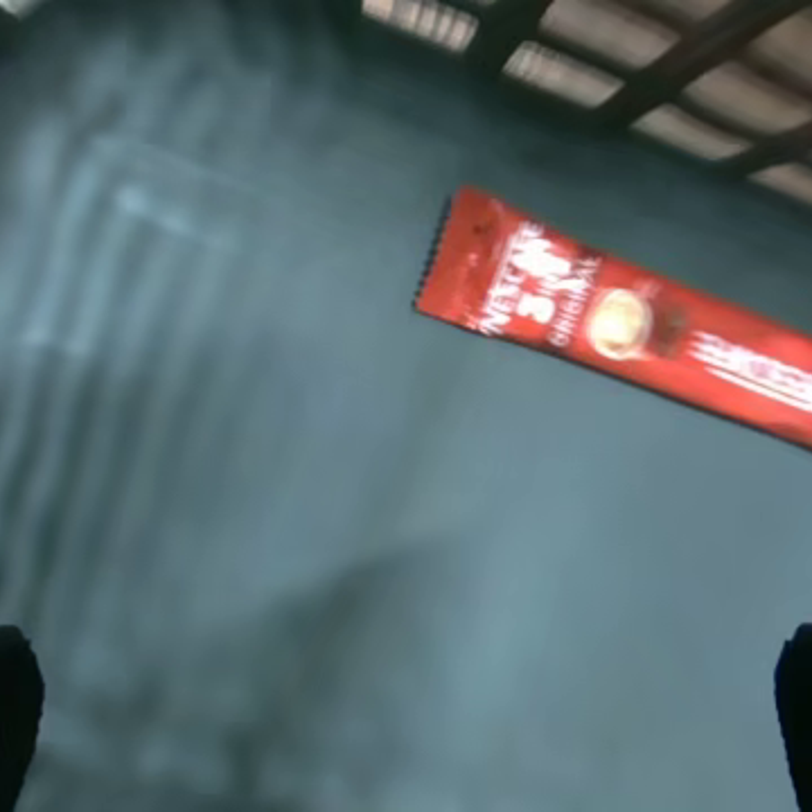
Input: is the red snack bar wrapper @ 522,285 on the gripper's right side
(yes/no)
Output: yes
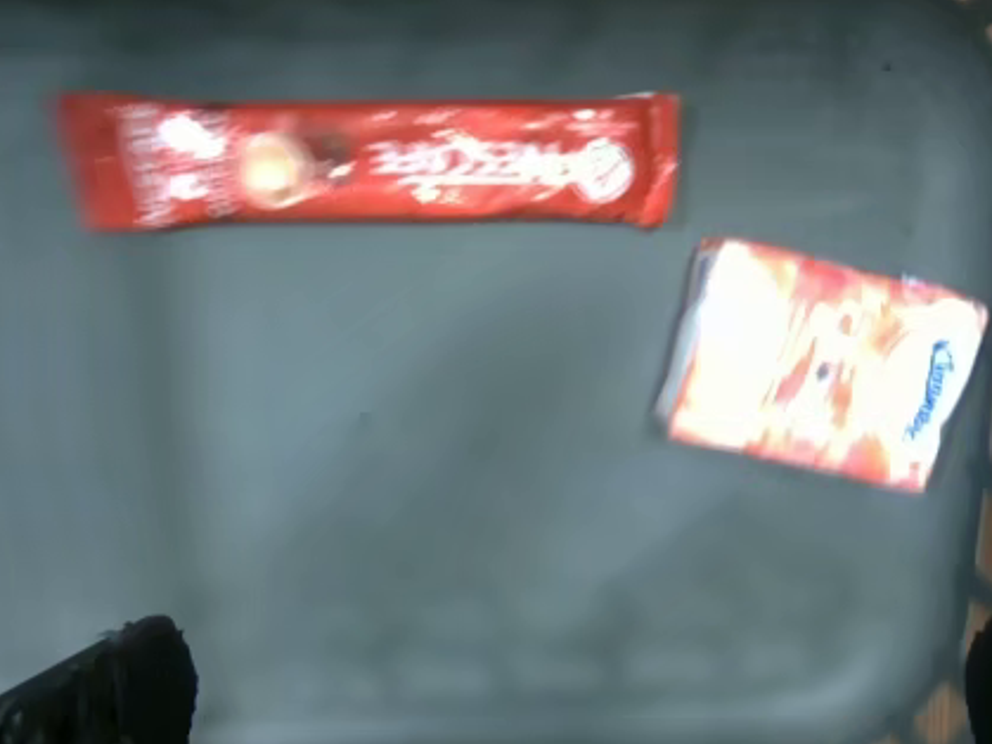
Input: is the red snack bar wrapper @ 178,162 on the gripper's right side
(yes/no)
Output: no
